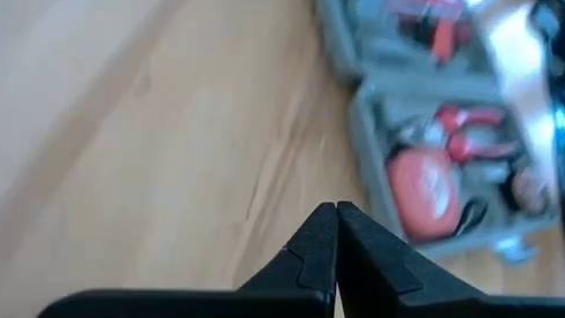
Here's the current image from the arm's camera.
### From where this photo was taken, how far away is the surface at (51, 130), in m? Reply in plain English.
The surface at (51, 130) sits 0.176 m from the camera.

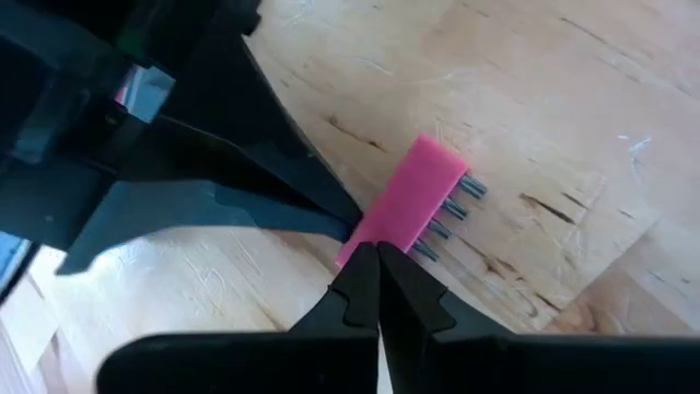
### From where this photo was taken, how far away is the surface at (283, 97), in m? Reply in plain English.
The surface at (283, 97) sits 0.139 m from the camera.

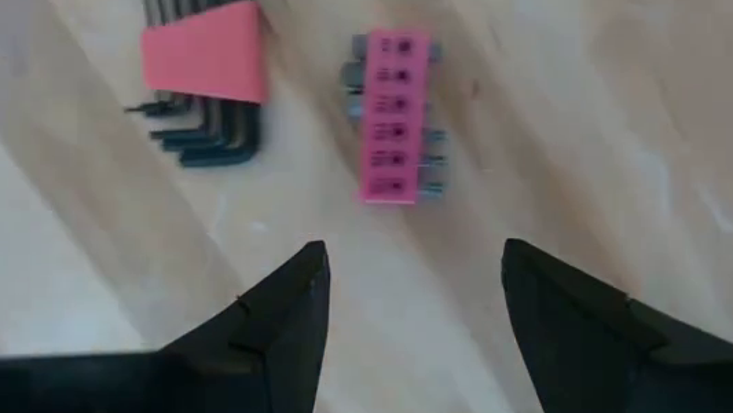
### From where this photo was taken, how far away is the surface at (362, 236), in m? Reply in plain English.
The surface at (362, 236) sits 0.140 m from the camera.

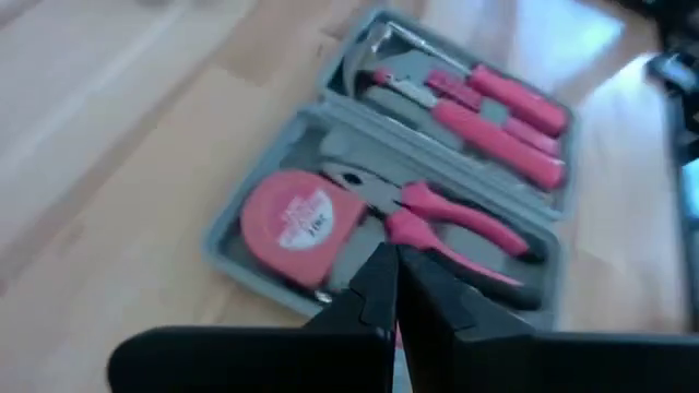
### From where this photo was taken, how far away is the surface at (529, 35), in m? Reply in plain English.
The surface at (529, 35) sits 0.380 m from the camera.

